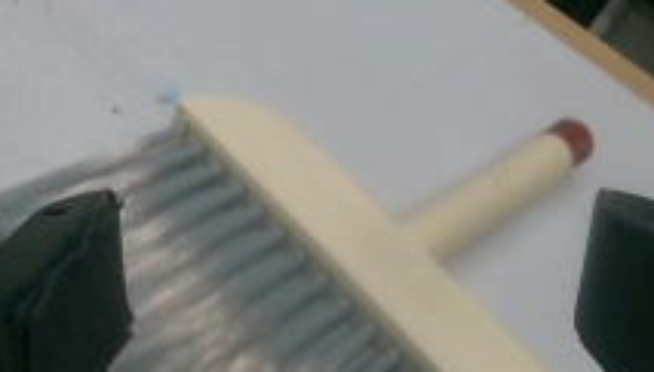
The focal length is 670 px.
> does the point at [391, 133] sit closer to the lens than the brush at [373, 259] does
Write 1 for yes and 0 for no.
0
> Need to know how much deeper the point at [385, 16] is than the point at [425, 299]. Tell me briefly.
Close to 16.6 cm.
